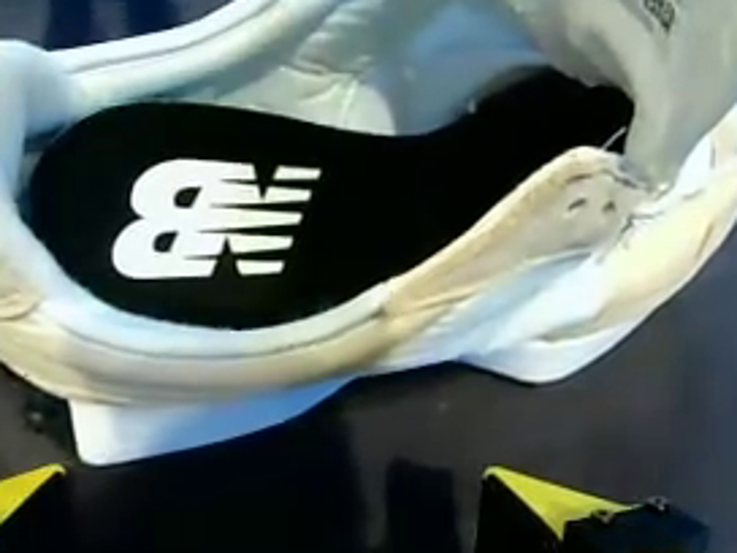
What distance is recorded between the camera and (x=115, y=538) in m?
0.153

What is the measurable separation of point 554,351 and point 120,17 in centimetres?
22.7

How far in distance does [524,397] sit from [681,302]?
94 mm

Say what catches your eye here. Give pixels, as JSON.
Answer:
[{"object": "black insole", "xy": [191, 207]}]

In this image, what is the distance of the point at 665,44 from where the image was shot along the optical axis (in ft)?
0.288

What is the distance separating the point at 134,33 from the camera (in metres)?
0.222

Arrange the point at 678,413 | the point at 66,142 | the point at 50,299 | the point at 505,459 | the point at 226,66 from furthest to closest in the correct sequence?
1. the point at 678,413
2. the point at 505,459
3. the point at 226,66
4. the point at 66,142
5. the point at 50,299

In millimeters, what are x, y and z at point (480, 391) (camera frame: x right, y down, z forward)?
(40, 40, 196)

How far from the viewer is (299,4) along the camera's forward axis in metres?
0.122

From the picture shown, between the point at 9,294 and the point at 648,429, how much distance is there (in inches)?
8.65

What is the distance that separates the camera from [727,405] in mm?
216

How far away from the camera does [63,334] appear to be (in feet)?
0.275

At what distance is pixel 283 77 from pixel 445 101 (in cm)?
4.9

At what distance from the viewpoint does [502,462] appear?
0.619 feet

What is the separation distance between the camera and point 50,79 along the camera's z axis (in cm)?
9.5

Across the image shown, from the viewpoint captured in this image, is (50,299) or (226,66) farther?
(226,66)

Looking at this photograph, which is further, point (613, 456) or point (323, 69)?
point (613, 456)

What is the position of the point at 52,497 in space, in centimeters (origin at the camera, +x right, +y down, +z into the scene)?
(-5.7, 4.2, 8.8)
